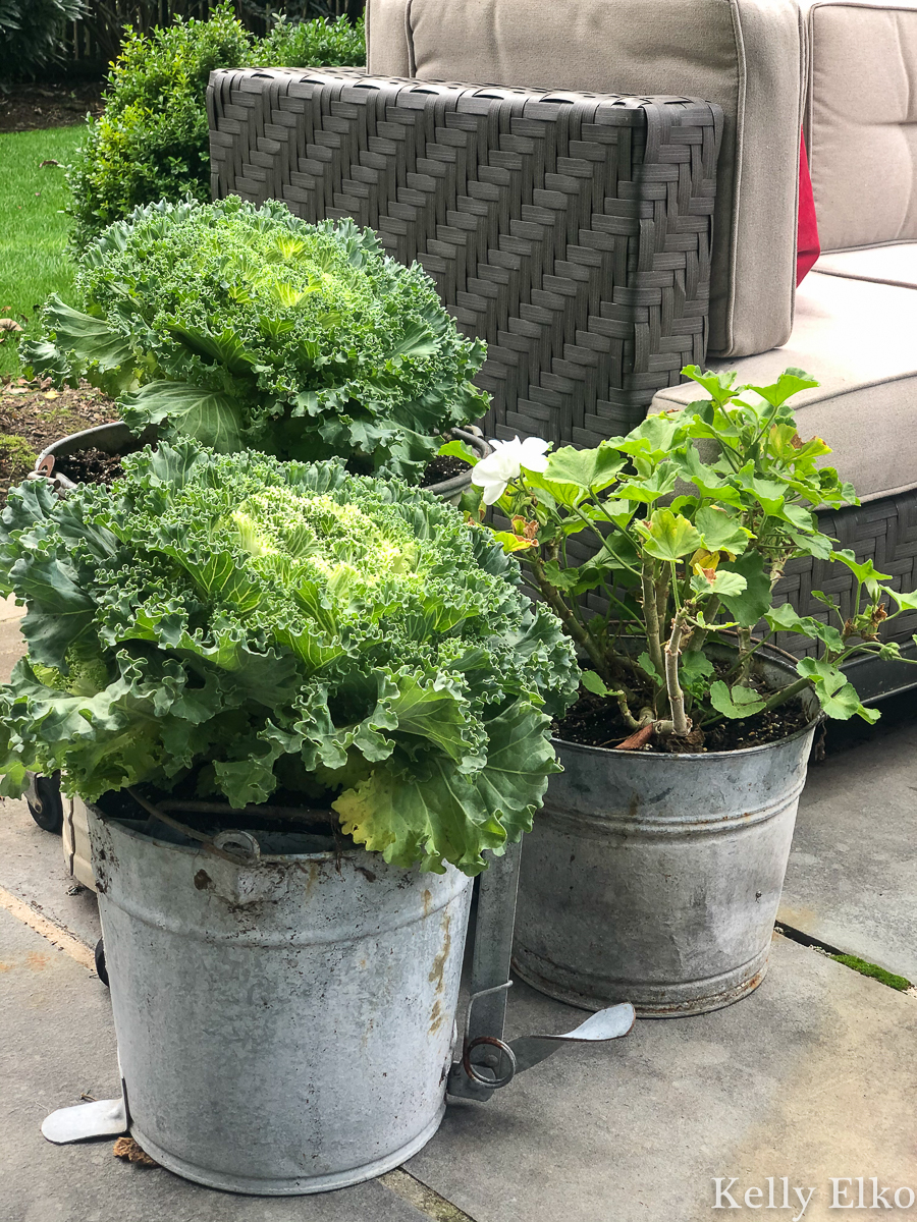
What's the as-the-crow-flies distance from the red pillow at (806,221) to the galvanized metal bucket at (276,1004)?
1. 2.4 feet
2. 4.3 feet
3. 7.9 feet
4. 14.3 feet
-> 2
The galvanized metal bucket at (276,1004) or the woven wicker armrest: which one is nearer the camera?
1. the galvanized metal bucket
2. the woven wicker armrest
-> 1
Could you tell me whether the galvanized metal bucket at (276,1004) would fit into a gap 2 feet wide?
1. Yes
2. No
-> 1
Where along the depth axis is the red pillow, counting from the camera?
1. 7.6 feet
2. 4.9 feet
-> 1
